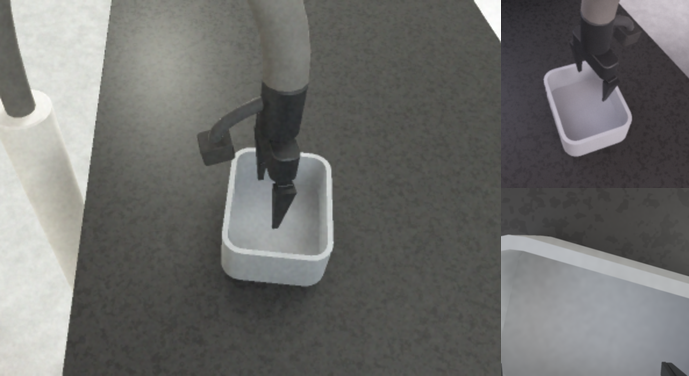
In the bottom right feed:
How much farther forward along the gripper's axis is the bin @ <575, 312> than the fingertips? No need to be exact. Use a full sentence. To be level with the bin @ <575, 312>, the gripper must still advance 7 cm.
